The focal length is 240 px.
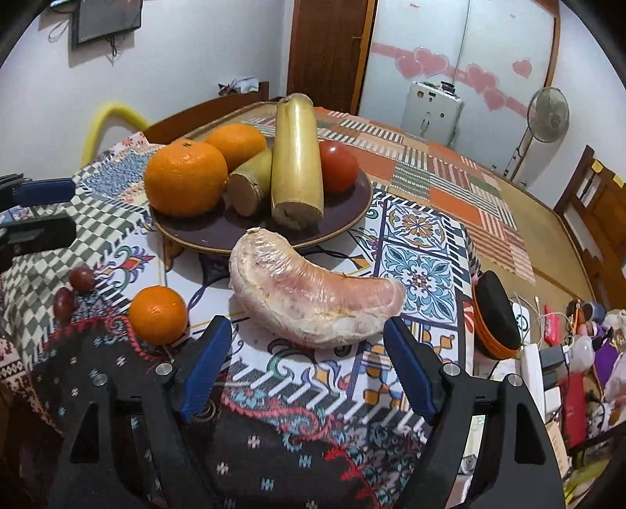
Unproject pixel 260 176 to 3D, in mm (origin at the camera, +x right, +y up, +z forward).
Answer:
(-32, 58, 161)

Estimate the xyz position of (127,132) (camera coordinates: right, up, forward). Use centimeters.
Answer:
(-102.1, 73.0, 95.9)

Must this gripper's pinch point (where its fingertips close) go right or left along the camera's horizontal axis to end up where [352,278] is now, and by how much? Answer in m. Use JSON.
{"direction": "right", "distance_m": 0.026}

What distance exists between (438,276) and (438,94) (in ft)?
5.230

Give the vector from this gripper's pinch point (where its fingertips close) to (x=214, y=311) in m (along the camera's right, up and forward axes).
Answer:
(-0.056, 0.006, 0.006)

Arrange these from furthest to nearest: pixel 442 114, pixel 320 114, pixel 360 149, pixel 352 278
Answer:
1. pixel 442 114
2. pixel 320 114
3. pixel 360 149
4. pixel 352 278

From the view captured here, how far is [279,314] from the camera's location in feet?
0.370

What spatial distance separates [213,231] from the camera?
0.538 feet

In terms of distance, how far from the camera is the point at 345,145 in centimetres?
77.8

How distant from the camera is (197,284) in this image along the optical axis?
0.147 m

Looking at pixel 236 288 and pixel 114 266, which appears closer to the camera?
pixel 236 288

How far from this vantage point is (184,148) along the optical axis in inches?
5.70

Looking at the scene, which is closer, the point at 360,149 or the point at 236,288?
the point at 236,288

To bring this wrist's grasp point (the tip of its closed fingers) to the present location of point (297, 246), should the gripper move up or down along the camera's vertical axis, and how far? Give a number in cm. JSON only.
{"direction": "up", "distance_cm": 4.4}

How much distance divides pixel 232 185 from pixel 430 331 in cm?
16.9

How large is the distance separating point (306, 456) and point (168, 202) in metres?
0.174

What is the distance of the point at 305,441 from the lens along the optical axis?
93 mm

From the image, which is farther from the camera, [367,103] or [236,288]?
[367,103]

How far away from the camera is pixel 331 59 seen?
6.142 ft

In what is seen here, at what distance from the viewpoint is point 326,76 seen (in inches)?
80.34

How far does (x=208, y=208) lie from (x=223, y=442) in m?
0.151

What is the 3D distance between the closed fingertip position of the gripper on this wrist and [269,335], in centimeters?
2.3

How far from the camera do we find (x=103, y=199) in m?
0.210

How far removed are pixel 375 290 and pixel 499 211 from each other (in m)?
0.851

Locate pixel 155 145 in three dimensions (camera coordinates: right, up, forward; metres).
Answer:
(-0.252, 0.191, 0.316)

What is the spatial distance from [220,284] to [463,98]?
2.103 metres

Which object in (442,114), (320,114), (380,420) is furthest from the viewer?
(442,114)
